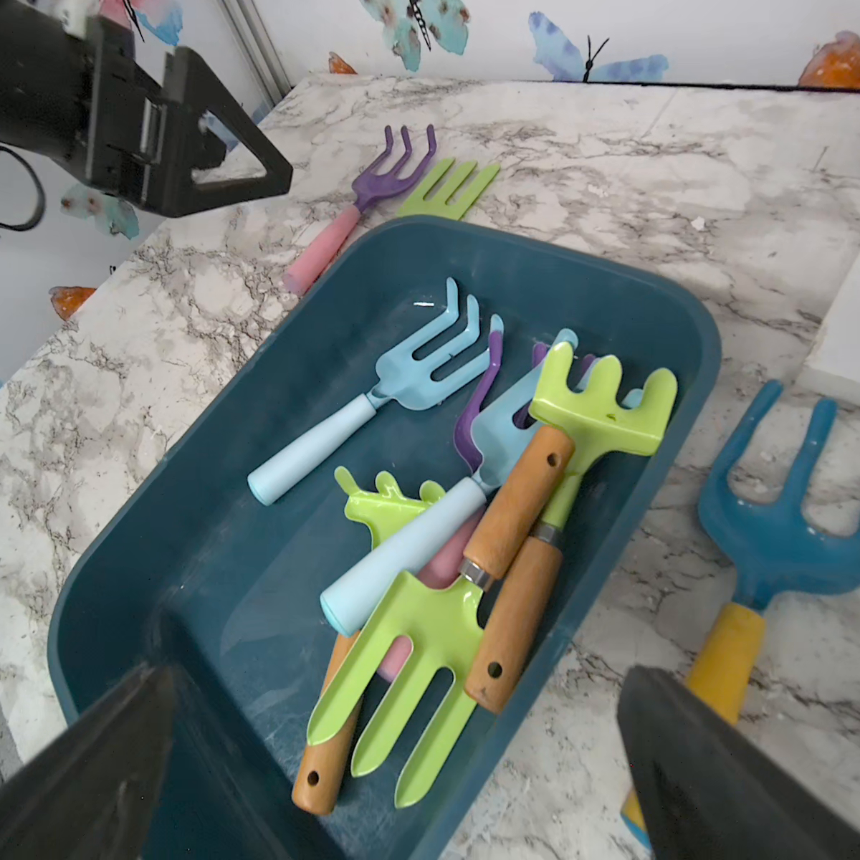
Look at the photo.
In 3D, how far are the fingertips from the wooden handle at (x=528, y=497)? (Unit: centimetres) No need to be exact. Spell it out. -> seventeen centimetres
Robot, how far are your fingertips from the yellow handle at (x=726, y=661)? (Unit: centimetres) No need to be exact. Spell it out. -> nineteen centimetres
